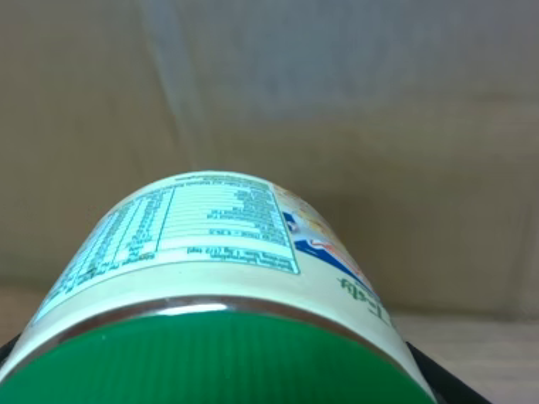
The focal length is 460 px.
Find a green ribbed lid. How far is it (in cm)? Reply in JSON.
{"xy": [207, 377], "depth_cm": 5.3}
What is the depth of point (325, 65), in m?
0.165
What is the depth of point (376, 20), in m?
0.150
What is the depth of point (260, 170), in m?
0.208
